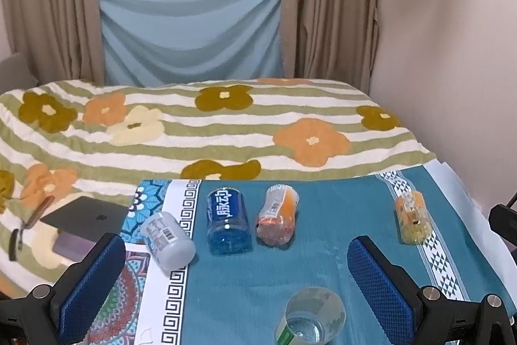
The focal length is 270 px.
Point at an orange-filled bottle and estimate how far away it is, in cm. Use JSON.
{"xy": [277, 222], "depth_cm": 36.7}
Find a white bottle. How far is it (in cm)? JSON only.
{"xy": [168, 241], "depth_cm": 33.8}
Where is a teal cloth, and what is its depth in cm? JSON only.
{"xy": [283, 275], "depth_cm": 35.4}
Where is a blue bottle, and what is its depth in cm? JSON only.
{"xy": [228, 227], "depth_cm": 35.9}
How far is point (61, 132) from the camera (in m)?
0.95
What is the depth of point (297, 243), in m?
0.40
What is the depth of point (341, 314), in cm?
22.1
